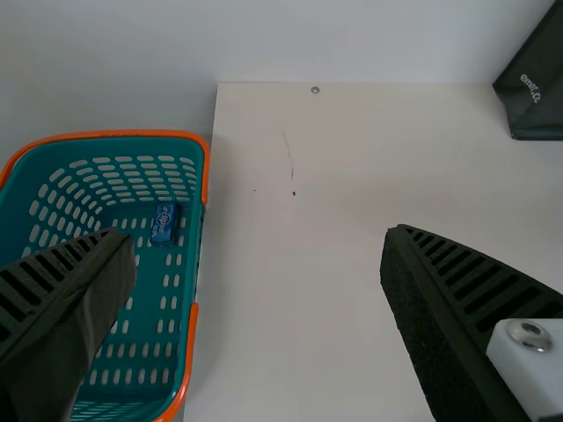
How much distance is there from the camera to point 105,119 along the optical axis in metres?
0.668

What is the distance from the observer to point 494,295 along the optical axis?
8.0 centimetres

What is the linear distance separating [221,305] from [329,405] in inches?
6.70

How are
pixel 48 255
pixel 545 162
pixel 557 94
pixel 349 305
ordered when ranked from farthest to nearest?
pixel 545 162 > pixel 557 94 > pixel 349 305 > pixel 48 255

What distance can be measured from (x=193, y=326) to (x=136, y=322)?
0.250m

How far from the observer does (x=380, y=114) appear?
1.861ft

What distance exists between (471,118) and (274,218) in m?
0.373

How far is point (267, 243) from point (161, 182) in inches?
9.45

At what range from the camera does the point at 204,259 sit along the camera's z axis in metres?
0.458

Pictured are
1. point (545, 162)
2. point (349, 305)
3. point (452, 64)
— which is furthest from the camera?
point (452, 64)

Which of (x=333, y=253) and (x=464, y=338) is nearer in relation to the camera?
(x=464, y=338)

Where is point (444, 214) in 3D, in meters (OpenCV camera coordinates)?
(0.232, 0.012, 0.486)

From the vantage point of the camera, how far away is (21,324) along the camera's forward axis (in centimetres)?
7.1

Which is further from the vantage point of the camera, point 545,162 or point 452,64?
point 452,64

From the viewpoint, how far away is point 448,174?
1.690 ft

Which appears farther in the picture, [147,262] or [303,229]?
[147,262]

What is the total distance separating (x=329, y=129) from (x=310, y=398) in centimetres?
38.3

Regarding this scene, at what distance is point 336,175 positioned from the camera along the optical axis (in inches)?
20.29

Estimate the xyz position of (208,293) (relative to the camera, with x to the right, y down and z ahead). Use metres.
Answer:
(-0.093, 0.112, 0.438)

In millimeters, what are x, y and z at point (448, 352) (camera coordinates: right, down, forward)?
(35, 31, 71)

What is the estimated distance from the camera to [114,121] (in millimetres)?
673

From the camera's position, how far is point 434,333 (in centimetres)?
7.8

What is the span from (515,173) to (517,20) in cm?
22.5
